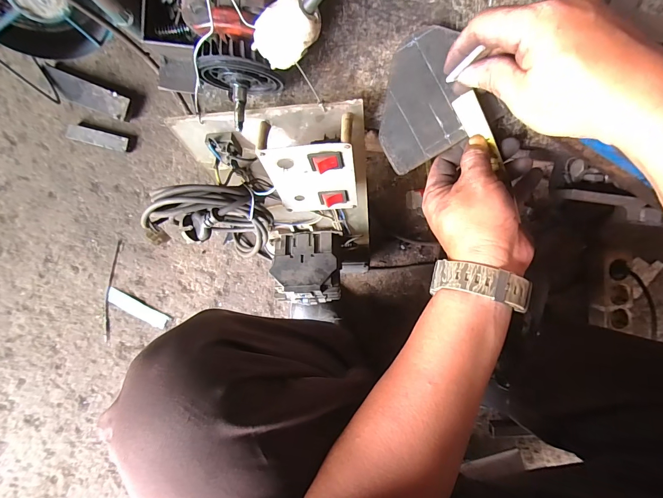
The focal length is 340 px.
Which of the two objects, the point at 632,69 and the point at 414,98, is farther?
the point at 414,98

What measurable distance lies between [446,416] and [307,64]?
0.33 meters

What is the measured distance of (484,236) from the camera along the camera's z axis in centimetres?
25.9

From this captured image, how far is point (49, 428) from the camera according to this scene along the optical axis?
72.8cm

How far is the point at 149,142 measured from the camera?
65.6cm

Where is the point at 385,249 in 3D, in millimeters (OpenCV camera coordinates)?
(105, 1, 648)

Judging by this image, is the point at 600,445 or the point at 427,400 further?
the point at 600,445

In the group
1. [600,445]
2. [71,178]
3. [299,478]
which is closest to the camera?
[299,478]

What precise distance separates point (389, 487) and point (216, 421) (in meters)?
0.13

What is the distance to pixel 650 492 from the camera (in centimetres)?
33.0

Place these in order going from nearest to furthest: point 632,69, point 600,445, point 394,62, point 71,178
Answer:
1. point 632,69
2. point 394,62
3. point 600,445
4. point 71,178

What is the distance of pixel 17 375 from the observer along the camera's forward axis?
0.72 meters

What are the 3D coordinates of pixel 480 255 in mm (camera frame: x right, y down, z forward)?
(115, 5, 258)

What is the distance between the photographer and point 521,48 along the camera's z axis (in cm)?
21.4

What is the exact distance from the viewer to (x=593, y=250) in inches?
23.85

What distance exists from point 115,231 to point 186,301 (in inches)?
7.81

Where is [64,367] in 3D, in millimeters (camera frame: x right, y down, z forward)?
(-564, 250, 710)

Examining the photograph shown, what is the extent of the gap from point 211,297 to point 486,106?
0.59 m

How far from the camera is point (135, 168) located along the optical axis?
0.66 metres

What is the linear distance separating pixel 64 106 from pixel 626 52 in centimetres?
83.4

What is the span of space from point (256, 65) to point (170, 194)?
0.16m

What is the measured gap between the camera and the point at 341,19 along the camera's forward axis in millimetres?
324

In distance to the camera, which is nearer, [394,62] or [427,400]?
[427,400]
